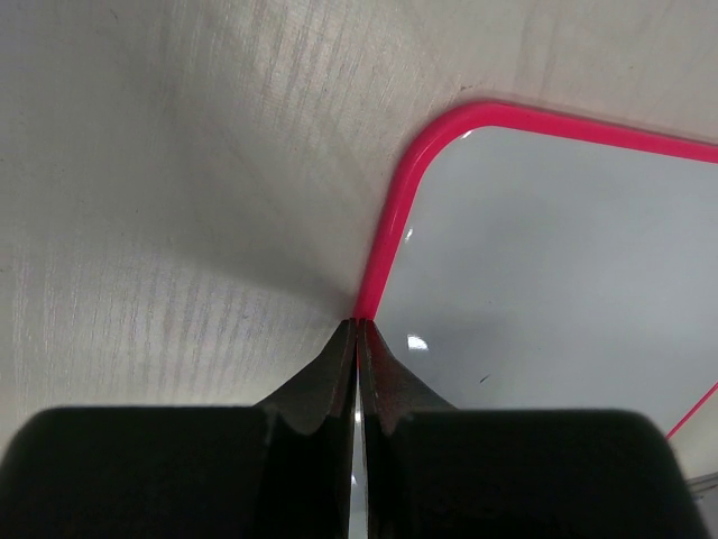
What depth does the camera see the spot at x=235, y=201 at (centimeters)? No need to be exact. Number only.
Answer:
11
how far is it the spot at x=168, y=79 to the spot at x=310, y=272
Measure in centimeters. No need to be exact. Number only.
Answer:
6
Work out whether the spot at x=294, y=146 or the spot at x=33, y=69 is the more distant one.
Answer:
spot at x=294, y=146
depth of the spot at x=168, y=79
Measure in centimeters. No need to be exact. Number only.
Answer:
9
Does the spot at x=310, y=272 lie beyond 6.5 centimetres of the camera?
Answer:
yes
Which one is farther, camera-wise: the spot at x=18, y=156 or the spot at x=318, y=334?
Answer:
spot at x=318, y=334
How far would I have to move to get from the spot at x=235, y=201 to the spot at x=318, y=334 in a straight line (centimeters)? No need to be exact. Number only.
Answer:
6
